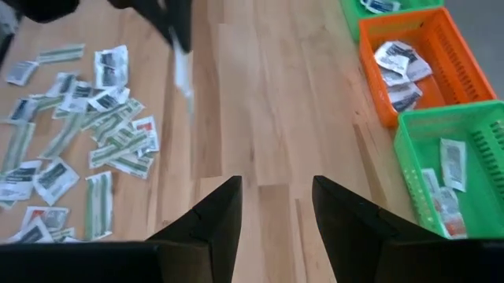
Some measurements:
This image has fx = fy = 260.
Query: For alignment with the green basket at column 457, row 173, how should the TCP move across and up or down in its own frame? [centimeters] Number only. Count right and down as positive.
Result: 21.9, 8.0
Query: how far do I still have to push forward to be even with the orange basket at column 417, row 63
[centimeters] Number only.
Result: 27.4
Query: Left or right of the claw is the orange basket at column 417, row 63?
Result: right
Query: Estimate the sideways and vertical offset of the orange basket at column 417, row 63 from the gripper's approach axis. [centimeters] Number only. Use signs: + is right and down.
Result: 21.4, -3.4
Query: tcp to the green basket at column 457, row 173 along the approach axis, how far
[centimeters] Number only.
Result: 16.3
